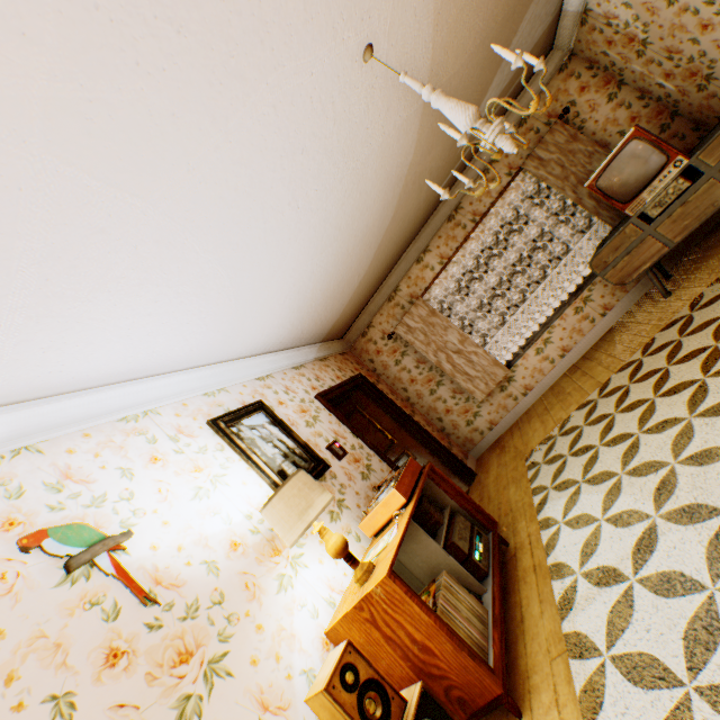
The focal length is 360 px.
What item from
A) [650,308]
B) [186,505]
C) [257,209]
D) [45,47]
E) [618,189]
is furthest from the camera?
[650,308]

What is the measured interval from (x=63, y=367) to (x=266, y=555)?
5.72ft

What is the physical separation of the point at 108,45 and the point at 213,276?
1.46m

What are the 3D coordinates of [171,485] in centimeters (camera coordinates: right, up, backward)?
(-126, -84, -241)

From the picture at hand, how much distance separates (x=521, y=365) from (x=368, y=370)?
2562 millimetres

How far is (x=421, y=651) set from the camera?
6.49 feet

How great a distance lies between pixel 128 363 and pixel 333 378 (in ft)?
9.91

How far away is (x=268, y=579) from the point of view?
2297mm

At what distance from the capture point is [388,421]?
5.72 meters

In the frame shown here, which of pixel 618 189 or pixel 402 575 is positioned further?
pixel 618 189

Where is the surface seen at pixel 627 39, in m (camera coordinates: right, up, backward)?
(3.18, 3.81, -4.28)

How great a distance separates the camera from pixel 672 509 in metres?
2.00

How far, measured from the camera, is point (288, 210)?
288 centimetres

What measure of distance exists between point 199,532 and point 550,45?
7021mm

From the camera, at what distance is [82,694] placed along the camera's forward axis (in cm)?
145

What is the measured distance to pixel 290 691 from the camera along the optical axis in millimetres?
1893

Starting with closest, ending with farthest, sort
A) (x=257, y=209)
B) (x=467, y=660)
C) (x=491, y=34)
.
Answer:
(x=467, y=660), (x=257, y=209), (x=491, y=34)

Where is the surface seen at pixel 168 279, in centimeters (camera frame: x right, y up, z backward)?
(-127, 53, -238)

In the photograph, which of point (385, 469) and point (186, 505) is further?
point (385, 469)

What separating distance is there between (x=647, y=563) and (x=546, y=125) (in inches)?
227

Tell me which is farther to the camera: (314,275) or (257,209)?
(314,275)

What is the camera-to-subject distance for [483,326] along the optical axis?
602 centimetres

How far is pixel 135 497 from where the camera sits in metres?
2.20
